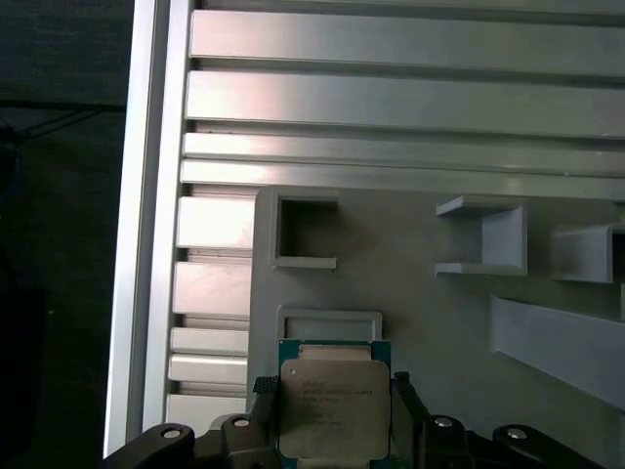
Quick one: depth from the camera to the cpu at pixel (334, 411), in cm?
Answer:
14.8
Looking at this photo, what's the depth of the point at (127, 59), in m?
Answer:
1.140
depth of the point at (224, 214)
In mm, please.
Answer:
237
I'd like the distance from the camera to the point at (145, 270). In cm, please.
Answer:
23.8
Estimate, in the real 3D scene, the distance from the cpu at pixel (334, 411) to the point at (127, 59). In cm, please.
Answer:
128.4
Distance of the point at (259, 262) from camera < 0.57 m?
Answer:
Yes
